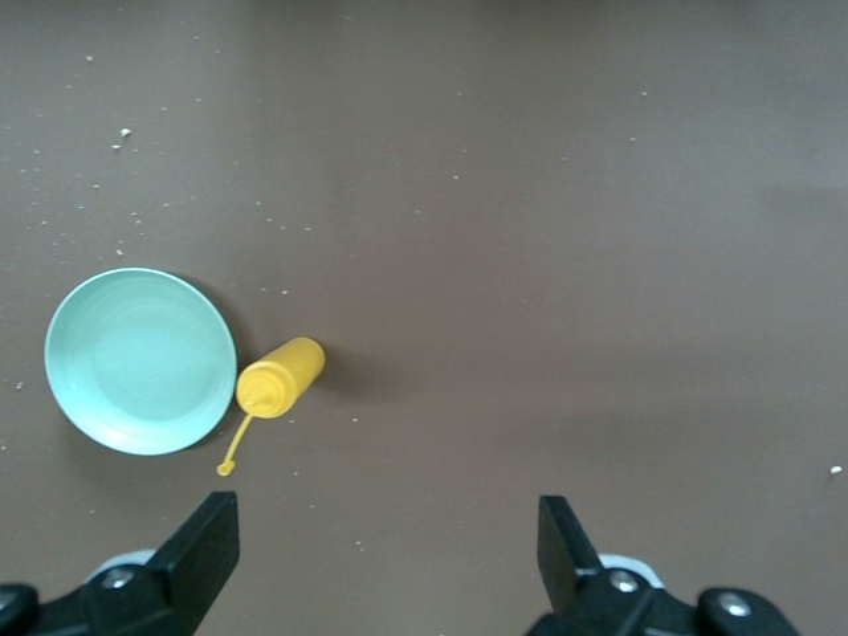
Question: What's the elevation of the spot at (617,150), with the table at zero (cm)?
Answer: 0.0

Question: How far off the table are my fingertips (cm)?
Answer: 38.9

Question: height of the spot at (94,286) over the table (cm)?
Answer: 2.3

